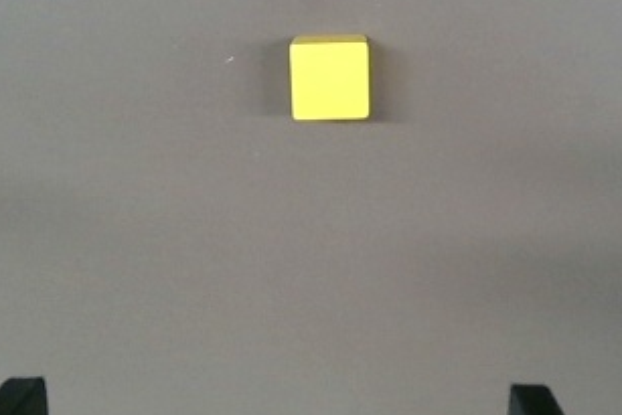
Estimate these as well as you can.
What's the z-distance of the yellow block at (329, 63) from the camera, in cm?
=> 50.1 cm.
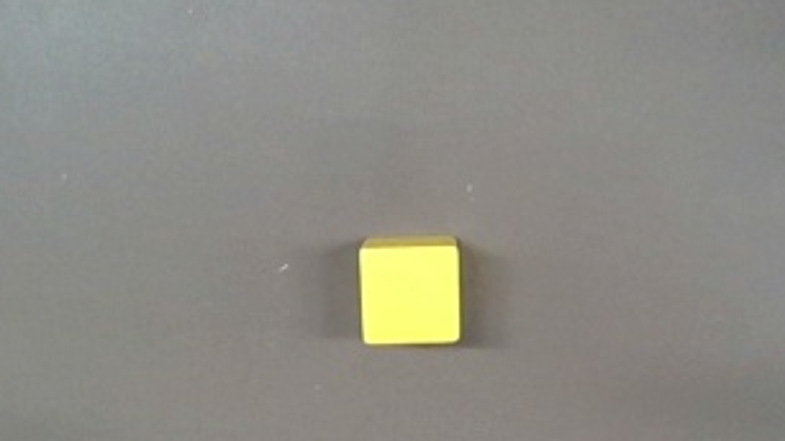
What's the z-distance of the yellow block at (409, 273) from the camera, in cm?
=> 50.1 cm.
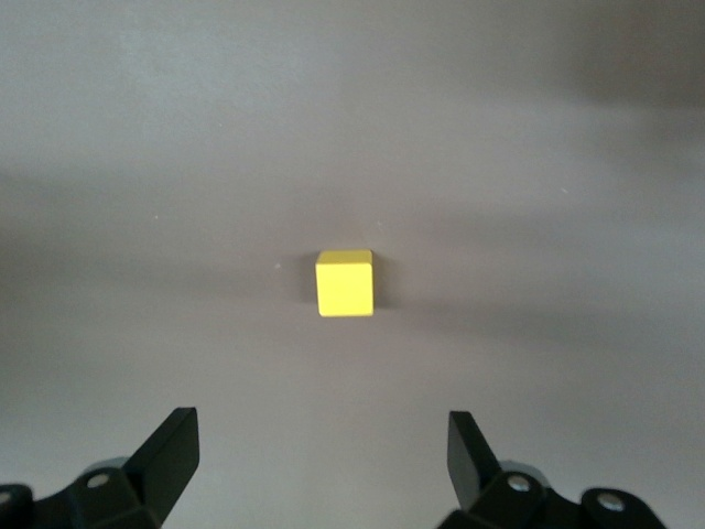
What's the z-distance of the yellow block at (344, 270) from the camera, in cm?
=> 38.2 cm.
